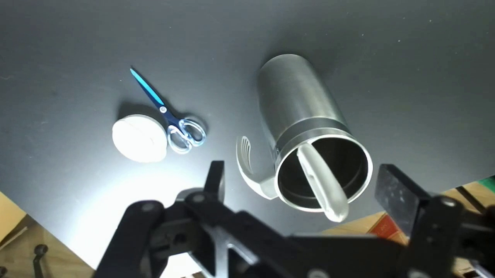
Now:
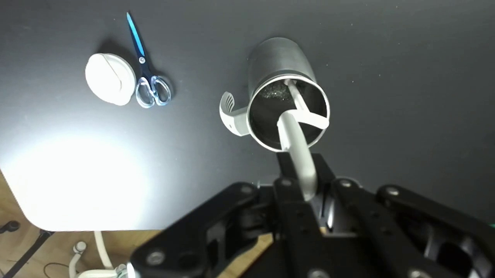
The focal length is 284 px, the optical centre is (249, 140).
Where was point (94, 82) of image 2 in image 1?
[126, 148]
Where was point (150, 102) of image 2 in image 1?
[186, 146]
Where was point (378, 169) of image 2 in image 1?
[454, 126]
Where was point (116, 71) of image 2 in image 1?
[143, 130]
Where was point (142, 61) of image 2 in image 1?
[163, 110]
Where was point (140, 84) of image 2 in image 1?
[170, 133]
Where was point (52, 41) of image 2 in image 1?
[71, 124]
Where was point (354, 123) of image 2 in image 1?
[412, 87]
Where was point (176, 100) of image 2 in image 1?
[211, 134]
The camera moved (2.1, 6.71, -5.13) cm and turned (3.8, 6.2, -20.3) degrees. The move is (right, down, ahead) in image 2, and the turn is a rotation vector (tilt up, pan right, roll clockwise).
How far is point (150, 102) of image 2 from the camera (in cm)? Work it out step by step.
Same point in image 1: (186, 146)
Lens distortion: small
Corrected for the turn = (186, 146) rotated by (-3.8, -6.2, 20.3) degrees = (152, 137)
Shift in y = 137 - 102 = 35 px
Pixels from centre = 137 - 140 = -3 px
Depth = (focal length * move down - pixels from centre * move ahead) / shift = (284 * 6.71 - (-3) * (-5.13)) / 35 = (1905.64 - 15.39) / 35 = 1890.25 / 35 = 54.0 cm
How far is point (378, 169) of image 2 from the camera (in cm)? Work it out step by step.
Same point in image 1: (454, 126)
Lens distortion: small
Corrected for the turn = (454, 126) rotated by (-3.8, -6.2, 20.3) degrees = (402, 207)
Shift in y = 207 - 169 = 38 px
Pixels from centre = 207 - 140 = 67 px
Depth = (focal length * move down - pixels from centre * move ahead) / shift = (284 * 6.71 - 67 * (-5.13)) / 38 = (1905.64 - (-343.71)) / 38 = 2249.35 / 38 = 59.2 cm
